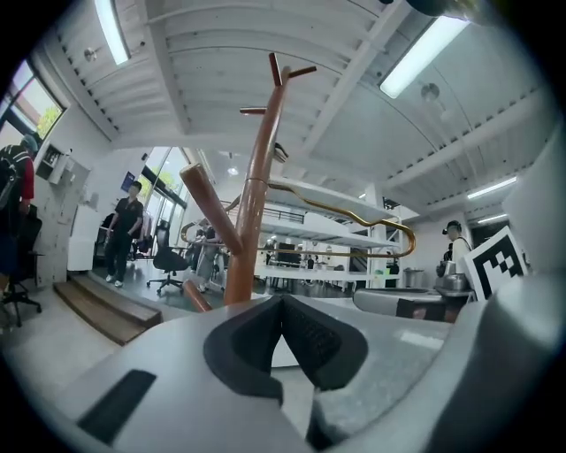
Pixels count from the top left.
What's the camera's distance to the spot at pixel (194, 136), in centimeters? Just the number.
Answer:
161.8
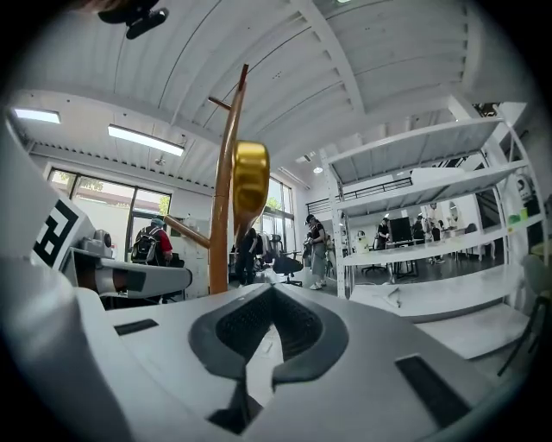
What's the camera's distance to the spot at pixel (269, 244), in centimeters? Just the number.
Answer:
483.5
